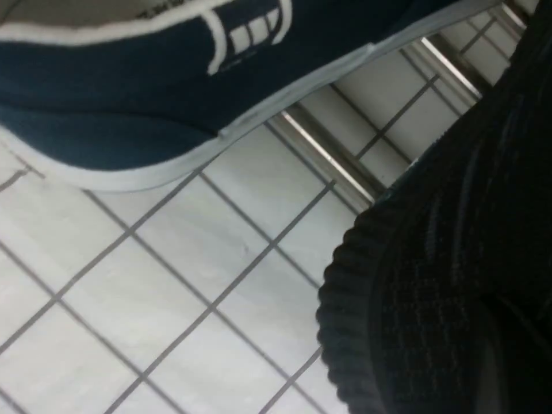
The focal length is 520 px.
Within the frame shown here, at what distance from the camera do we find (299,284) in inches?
9.19

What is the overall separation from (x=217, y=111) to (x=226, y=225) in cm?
10.7

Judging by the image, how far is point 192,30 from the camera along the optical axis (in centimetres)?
10.6

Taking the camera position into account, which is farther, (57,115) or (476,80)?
(476,80)

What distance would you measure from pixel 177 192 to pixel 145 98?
12.1cm

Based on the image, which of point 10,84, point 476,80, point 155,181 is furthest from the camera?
point 476,80

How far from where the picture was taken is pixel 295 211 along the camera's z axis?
0.24 metres

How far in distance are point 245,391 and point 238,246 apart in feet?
0.20

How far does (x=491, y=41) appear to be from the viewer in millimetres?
258

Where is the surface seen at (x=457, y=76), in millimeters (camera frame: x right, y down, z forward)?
(70, -50, 198)

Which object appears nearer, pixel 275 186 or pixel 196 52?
pixel 196 52

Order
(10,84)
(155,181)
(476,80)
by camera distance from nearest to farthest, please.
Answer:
(10,84), (155,181), (476,80)

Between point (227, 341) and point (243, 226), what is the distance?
0.165 feet

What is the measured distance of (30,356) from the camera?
206 millimetres

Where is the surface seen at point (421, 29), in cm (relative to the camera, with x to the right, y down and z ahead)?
(4.5, -5.5, 16.1)

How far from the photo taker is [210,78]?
0.385 ft

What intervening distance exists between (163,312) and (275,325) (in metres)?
0.05

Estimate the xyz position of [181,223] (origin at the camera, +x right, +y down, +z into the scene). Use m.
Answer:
(-0.040, 0.007, 0.226)

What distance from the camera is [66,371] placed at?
0.21 metres

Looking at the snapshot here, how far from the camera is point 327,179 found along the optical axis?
24.5cm

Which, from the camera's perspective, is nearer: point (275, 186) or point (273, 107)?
point (273, 107)

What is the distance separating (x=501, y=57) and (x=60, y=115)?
0.736 feet

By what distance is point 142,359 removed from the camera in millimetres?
214
